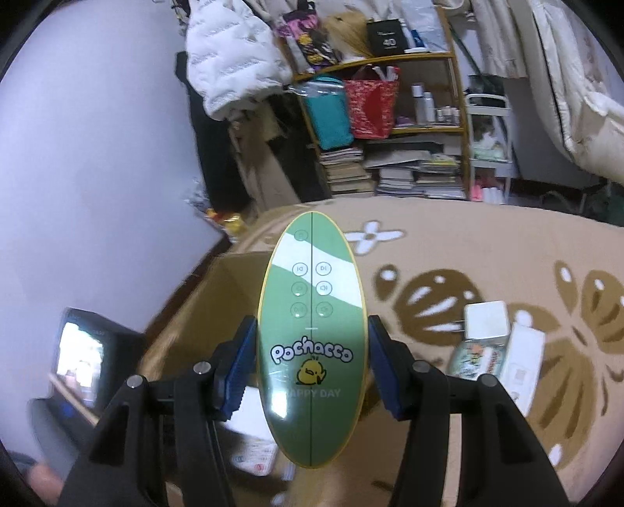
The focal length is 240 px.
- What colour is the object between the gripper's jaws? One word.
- Green
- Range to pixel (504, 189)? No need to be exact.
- 33 inches
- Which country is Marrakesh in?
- Morocco
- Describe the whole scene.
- In a cluttered room, a black gripper with blue pads has a green and white oval item between its jaws, over an open cardboard box. A beige cloth with brown flower shapes lies to the right, with a few small white items on it. Behind are shelves with bags, bottles and stacks of papers, with a white puffer jacket hanging beside them.
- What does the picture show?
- A gripper with blue-padded jaws is at a green oval object with a cartoon design, above a box and a beige patterned cloth in a cluttered room.
